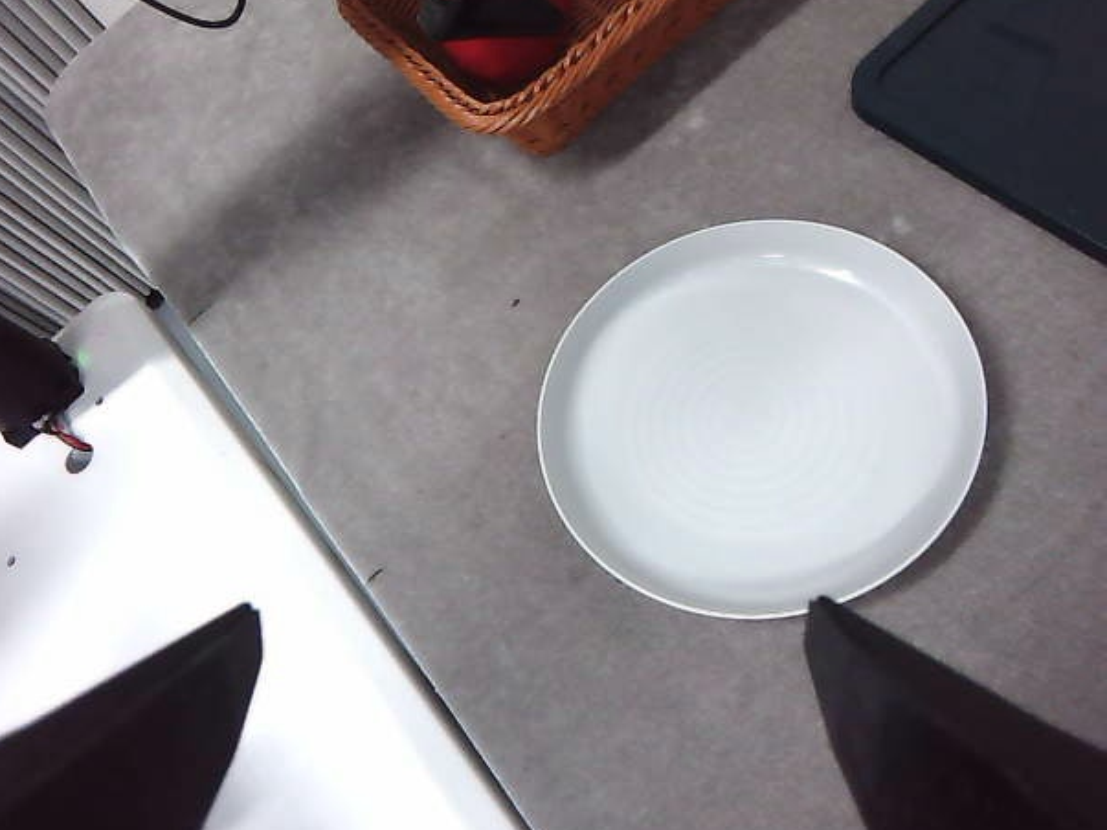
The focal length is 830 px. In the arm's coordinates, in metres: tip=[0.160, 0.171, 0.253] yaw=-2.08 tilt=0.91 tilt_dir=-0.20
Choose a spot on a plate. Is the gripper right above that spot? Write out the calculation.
Plate: pixel (762, 415)
Going straight down, the gripper lands at: (750, 776)
Gap right in the image ~ 0.024 m
Gap up in the image ~ 0.146 m
Image right, in the arm's axes = (cos(yaw), sin(yaw)) = (cos(-2.08), sin(-2.08)) = (-0.487, -0.873)
Image up, in the arm's axes = (-sin(yaw), cos(yaw)) = (0.873, -0.487)
Move = gap right * image right + gap up * image up = 0.024 * (-0.487, -0.873) + 0.146 * (0.873, -0.487) = (0.116, -0.092) m
New position = tip + move = (0.160, 0.171) + (0.116, -0.092) = (0.276, 0.079) m
Distance to move = sqrt(0.116**2 + (-0.092)**2) = 0.148 m
Lined up (within 0.02 m)? 0.148 >= 0.02, so no
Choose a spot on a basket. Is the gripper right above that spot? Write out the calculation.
Basket: pixel (623, 26)
Going straight down, the gripper lands at: (750, 776)
Gap right in the image ~ -0.013 m
Gap up in the image ~ 0.329 m
Image right, in the arm's axes = (cos(yaw), sin(yaw)) = (cos(-2.08), sin(-2.08)) = (-0.487, -0.873)
Image up, in the arm's axes = (-sin(yaw), cos(yaw)) = (0.873, -0.487)
Move = gap right * image right + gap up * image up = -0.013 * (-0.487, -0.873) + 0.329 * (0.873, -0.487) = (0.294, -0.149) m
New position = tip + move = (0.160, 0.171) + (0.294, -0.149) = (0.454, 0.022) m
Distance to move = sqrt(0.294**2 + (-0.149)**2) = 0.330 m
Lined up (within 0.02 m)? 0.330 >= 0.02, so no
